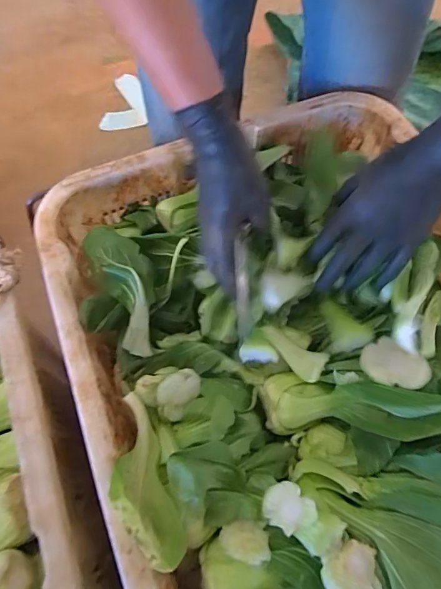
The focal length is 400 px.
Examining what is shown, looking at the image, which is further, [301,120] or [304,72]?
[304,72]

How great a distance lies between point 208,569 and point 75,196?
1.332ft

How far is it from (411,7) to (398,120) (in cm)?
12.2

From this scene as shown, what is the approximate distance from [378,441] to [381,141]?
1.276 feet

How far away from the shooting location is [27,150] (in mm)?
1348

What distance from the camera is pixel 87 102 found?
142.6 centimetres

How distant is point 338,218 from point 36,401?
1.103 ft

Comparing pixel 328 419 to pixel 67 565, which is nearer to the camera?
pixel 67 565

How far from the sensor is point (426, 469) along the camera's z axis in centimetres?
34.8

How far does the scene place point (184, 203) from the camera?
20.12 inches

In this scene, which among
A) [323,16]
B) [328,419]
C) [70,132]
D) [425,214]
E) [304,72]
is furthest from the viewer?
[70,132]

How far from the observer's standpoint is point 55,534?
1.086 ft

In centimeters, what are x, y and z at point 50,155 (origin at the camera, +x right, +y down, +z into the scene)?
(-57.2, -46.9, 136.2)

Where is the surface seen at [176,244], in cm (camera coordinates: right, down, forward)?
(-5.0, -5.7, 46.1)

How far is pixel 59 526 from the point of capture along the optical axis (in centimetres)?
33.3

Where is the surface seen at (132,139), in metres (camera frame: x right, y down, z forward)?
(-0.308, -0.545, 1.418)

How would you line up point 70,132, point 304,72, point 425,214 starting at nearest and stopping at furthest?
point 425,214 → point 304,72 → point 70,132

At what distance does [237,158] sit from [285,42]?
3.739 ft

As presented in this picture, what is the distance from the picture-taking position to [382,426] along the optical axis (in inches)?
14.77

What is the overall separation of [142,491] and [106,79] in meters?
1.45

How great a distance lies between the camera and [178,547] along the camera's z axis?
12.93 inches

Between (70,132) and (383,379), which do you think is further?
(70,132)

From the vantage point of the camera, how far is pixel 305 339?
1.388ft
